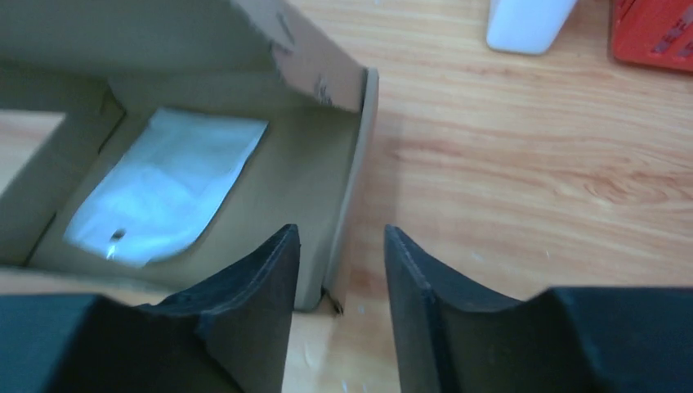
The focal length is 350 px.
Question: Which is closer: point [552, 360], point [522, 264]?
Answer: point [552, 360]

Question: Which is closer to where the photo was taken from, point [159, 294] or point [176, 347]?
Answer: point [176, 347]

Question: Of point [444, 363] and point [602, 216], which is a longer way from the camera?
Answer: point [602, 216]

Question: Is point [608, 138] more distant from the camera than 0.4 metres? Reply YES or NO.
Answer: NO

Question: What is the distance between point [522, 264] and point [444, 363], measured point to point?
Answer: 0.157 metres

